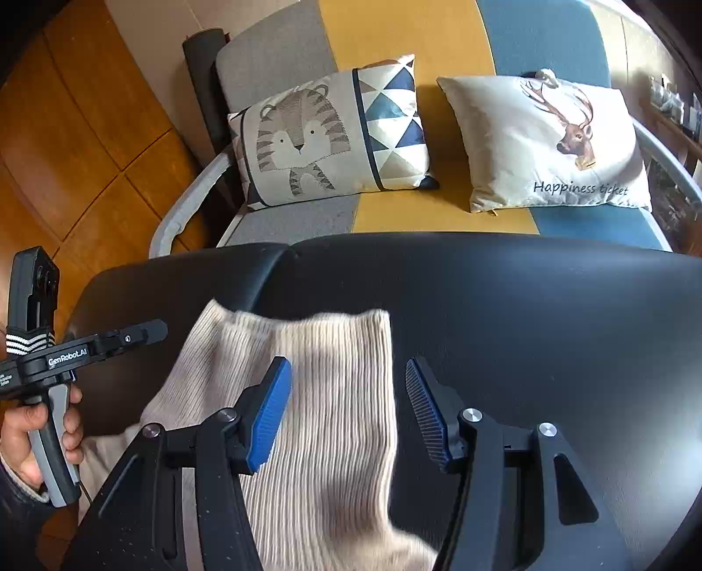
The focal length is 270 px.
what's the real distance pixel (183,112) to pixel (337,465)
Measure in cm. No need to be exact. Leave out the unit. 141
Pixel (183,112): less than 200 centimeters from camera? yes
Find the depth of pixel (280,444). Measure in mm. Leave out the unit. 149
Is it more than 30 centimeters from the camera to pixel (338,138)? yes
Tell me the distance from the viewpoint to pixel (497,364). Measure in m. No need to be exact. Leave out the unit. 0.15
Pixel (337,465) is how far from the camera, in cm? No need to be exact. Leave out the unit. 13
